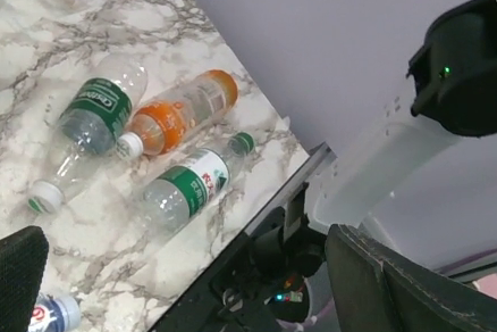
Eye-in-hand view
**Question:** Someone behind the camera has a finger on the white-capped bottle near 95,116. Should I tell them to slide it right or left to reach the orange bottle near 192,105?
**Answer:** right

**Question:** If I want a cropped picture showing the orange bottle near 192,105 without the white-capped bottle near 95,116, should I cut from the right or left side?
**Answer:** left

